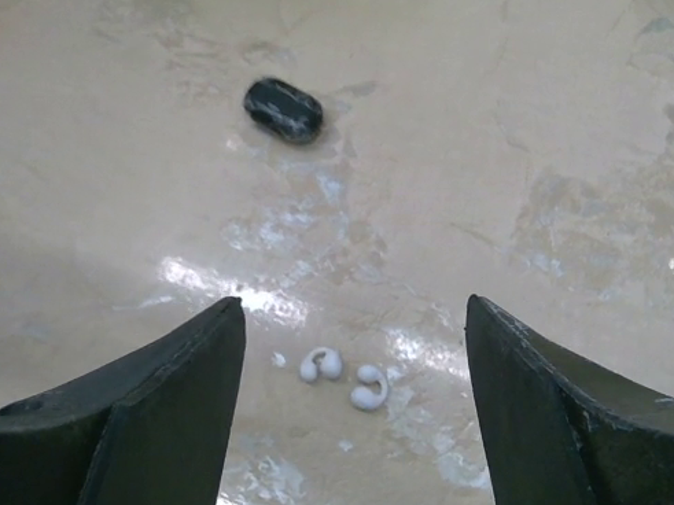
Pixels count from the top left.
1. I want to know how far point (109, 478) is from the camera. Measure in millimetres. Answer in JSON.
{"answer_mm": 71}
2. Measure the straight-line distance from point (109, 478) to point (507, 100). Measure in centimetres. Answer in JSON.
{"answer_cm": 40.4}
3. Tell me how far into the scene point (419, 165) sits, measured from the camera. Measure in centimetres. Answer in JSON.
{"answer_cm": 40.2}
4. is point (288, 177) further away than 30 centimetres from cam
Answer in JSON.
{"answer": true}
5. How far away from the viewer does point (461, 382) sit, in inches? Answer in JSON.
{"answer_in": 13.6}
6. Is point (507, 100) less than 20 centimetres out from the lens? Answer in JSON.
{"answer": false}
